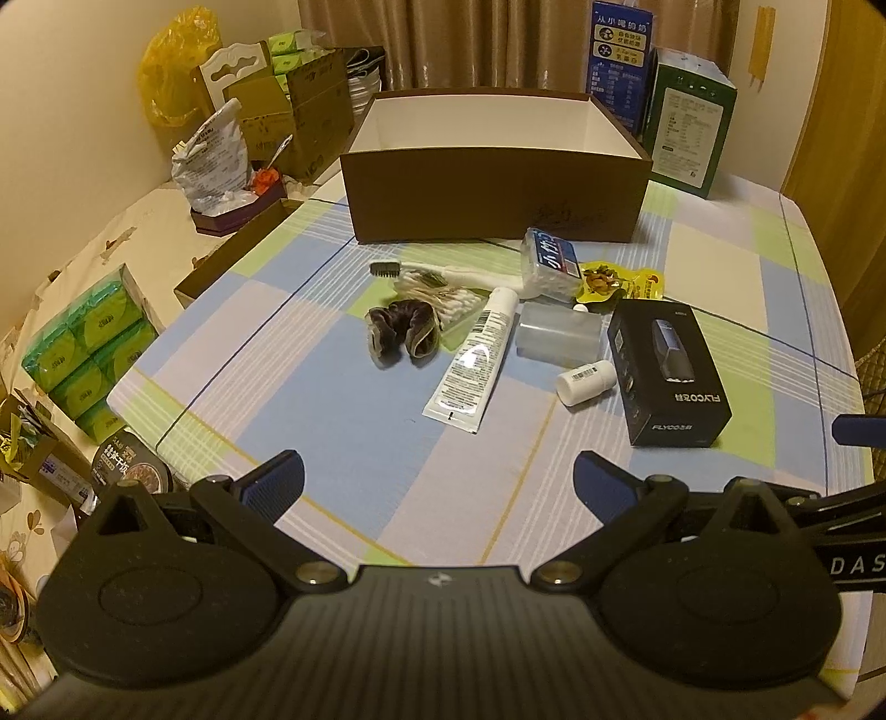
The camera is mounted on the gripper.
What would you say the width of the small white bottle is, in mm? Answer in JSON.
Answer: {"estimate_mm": 28}
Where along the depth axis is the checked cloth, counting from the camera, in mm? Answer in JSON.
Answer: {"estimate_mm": 304}
